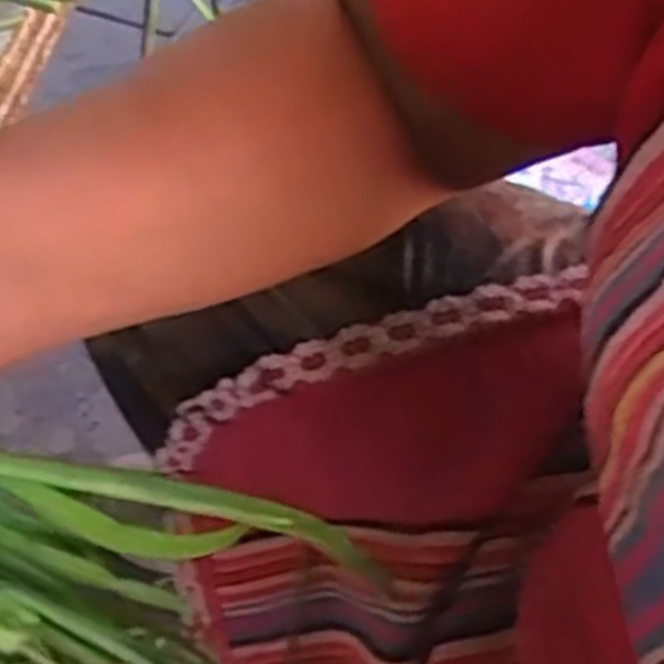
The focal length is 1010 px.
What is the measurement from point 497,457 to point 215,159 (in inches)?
6.54

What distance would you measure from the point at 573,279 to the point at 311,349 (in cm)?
10.4

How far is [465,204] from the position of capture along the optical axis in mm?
406

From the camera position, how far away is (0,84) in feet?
1.510

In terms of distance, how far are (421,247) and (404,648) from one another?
0.508 ft

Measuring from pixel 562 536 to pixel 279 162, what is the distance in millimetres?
163

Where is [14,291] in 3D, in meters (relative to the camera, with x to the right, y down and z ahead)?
(-0.086, -0.011, 0.263)

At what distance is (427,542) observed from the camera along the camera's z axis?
40.1 cm

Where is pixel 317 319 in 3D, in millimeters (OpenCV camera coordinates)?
(-7, -6, 394)

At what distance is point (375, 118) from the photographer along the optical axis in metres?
0.334

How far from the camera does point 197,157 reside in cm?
29.8

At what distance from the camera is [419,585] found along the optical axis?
404mm

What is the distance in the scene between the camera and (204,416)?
422 millimetres

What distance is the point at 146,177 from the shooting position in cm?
28.8

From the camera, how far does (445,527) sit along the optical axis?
1.313 feet

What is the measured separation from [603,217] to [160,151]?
126 millimetres

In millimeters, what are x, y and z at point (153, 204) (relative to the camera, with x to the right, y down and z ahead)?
(-52, -37, 287)
